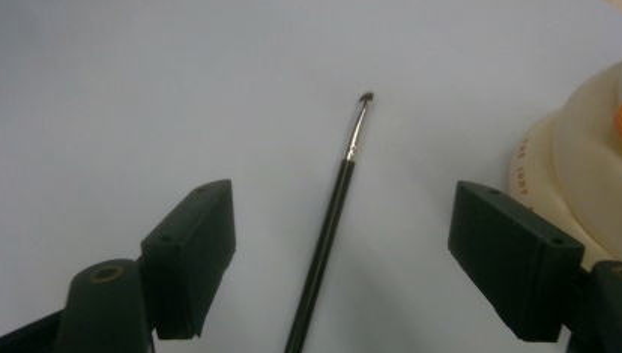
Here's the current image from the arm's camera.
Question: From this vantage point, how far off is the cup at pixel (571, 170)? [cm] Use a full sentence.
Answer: The cup at pixel (571, 170) appears at a camera distance of 12.9 centimeters.

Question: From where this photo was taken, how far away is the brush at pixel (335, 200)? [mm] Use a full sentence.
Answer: The brush at pixel (335, 200) sits 168 millimeters from the camera.

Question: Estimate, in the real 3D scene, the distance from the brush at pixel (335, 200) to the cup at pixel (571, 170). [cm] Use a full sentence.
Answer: The direct distance between the brush at pixel (335, 200) and the cup at pixel (571, 170) works out to 10.0 centimeters.

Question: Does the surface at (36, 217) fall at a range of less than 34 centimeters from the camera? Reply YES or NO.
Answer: YES

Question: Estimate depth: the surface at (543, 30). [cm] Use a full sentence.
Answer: The range from the camera to the surface at (543, 30) is 22.7 centimeters.

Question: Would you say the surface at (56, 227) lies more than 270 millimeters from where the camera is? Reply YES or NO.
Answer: NO

